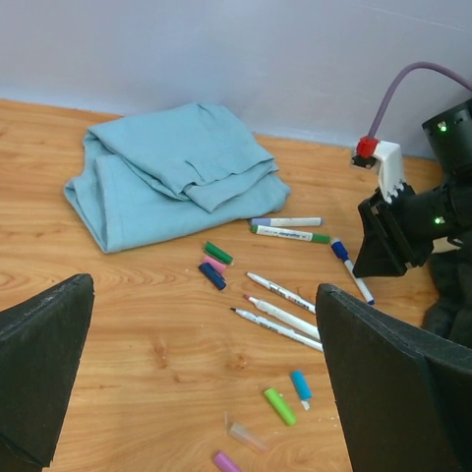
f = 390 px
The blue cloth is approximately 0.302 m in width.
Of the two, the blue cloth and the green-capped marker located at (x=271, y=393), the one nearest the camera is the green-capped marker.
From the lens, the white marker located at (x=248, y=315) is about 0.465 m away.
